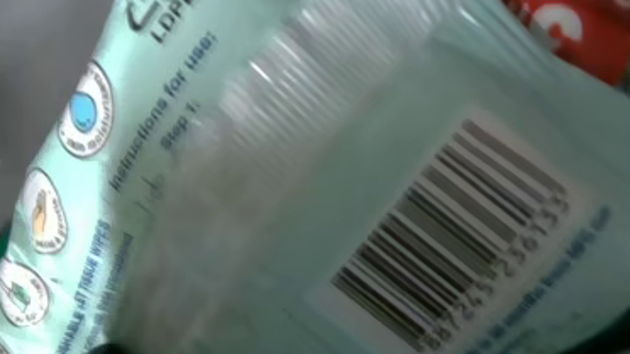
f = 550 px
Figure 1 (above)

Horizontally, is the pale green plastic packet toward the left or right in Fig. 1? right
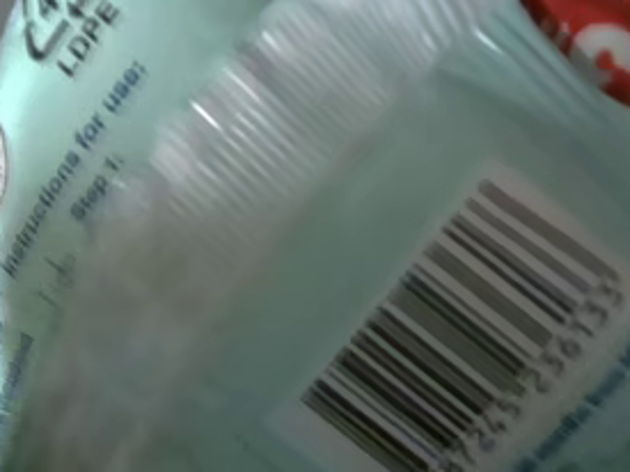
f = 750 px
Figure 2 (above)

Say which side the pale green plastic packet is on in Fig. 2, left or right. right
